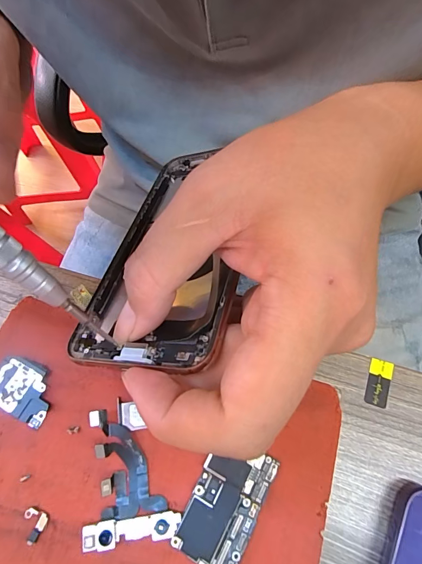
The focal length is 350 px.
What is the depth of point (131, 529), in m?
0.131
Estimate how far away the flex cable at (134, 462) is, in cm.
14.3
